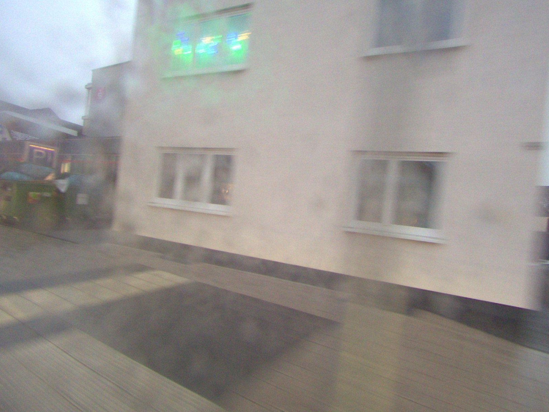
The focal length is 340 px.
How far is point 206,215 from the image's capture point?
6908 millimetres

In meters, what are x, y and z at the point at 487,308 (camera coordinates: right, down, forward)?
(2.89, 1.33, 4.49)

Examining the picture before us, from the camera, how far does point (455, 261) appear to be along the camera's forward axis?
15.5ft

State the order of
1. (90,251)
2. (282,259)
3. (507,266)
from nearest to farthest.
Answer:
(507,266)
(282,259)
(90,251)

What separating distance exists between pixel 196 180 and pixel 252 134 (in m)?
1.88

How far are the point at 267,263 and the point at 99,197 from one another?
326 inches

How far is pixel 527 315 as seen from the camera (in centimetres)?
431

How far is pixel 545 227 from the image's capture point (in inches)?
167

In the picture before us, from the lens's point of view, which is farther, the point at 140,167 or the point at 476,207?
the point at 140,167

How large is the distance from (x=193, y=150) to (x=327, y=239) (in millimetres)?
3480

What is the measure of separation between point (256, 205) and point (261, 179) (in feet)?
1.61

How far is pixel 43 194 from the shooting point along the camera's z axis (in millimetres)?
10285

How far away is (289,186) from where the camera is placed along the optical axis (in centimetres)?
608

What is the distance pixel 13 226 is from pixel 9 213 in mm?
570

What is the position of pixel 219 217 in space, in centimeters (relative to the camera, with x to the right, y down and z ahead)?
(-110, 22, 676)

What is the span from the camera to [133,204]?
792cm

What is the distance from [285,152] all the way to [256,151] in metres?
0.62

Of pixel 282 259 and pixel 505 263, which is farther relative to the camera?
pixel 282 259

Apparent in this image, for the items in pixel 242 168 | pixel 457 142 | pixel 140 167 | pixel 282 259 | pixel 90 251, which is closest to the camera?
pixel 457 142

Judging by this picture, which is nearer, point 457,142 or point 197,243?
point 457,142

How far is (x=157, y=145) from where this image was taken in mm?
7674

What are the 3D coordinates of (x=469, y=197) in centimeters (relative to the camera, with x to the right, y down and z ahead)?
(275, -11, 472)

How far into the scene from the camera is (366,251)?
17.6ft
